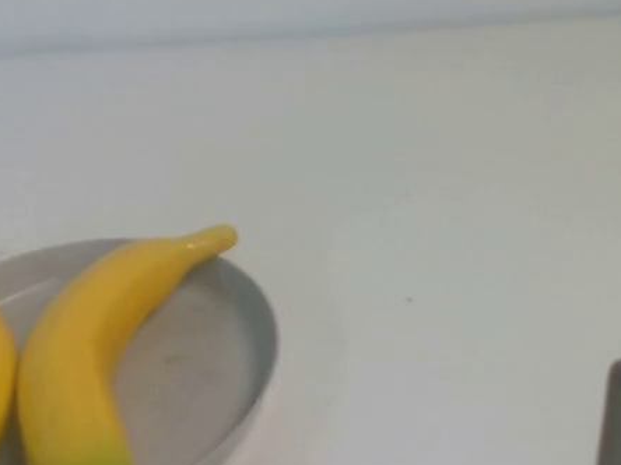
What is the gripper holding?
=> Nothing that can be seen
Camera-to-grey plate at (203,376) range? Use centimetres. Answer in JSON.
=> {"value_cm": 36.8}
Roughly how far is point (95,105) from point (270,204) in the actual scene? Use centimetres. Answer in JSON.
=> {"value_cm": 18.8}
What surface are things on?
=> They are on a plain, pale, whitish surface.
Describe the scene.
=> A yellow banana rests in a round grey dish on the left, with part of another yellow object at the left edge. The pale surface around the dish is mostly empty. A dark object is partly visible at the lower right edge.
